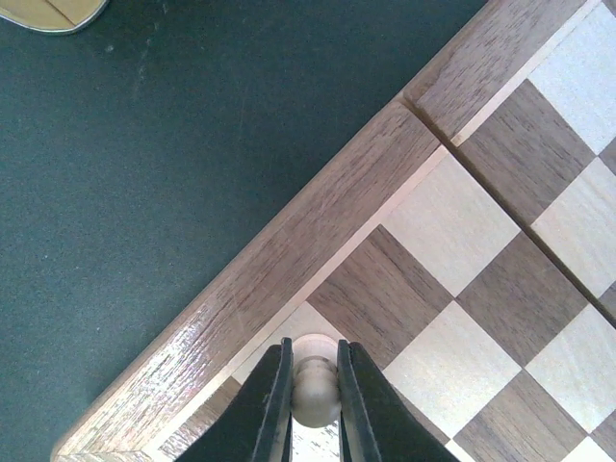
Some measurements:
[request] How much distance separates the camera from point [603, 320]? (Unit: m)
[reply] 0.110 m
[request] Is the camera closer to point [214, 214] than to point [120, 419]? Answer yes or no.
[reply] no
[request] What is the Euclidean distance between point [66, 88] and point [316, 37]? (Unit: m)
[reply] 0.082 m
[request] For this image, determine the depth of point [316, 37]. (Unit: m)
[reply] 0.123 m
[request] Of the two, point [39, 378] and point [490, 97], which one is farther back?
[reply] point [39, 378]
